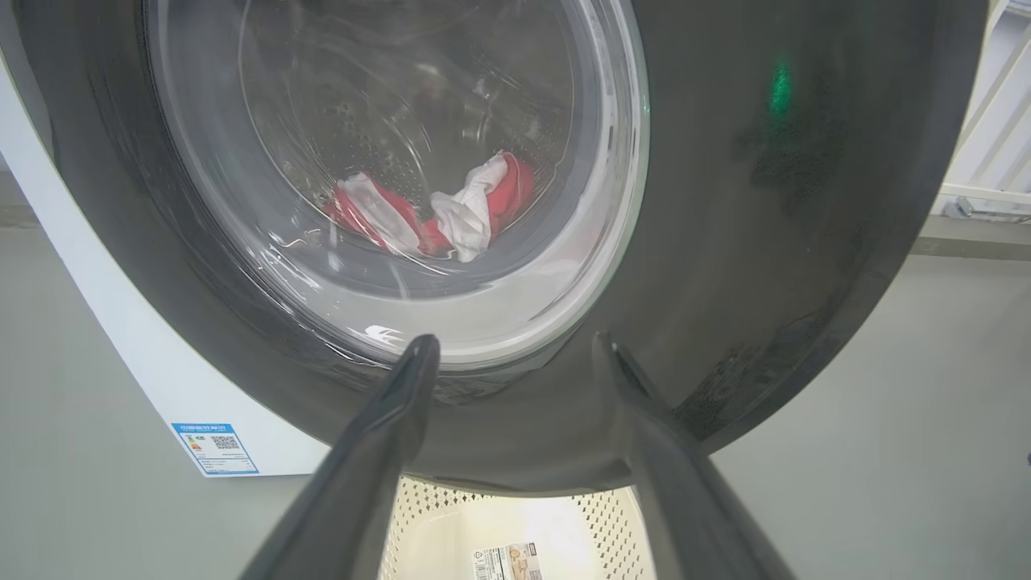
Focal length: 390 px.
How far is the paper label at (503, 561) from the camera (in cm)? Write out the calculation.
True size ≈ 7.7 cm
Endpoints: (474, 561), (537, 561)
Size in pixels = 537 - 474 = 63 px
Distance from the camera = focal length × true size / size in pixels = 390 × 7.7 / 63 = 47.7 cm
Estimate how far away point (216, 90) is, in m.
0.28
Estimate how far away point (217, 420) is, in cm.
44.3
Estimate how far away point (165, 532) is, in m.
0.46
